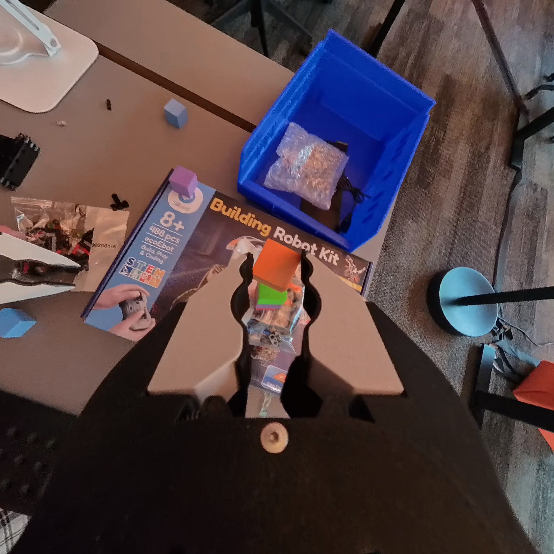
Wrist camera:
1. Has pixel x=181, y=49 got more than 30 inches of space between it and the camera?
No.
2. What distance separates pixel x=423, y=359 from the camera?
Pixel x=423, y=359 sits about 2.8 inches away.
3. Is the blue bin at x=359, y=90 in excess of 8.5 inches from the lens?
Yes.
4. For this image, is the robot kit box at x=185, y=239 less than 30 inches away from the camera?
Yes.
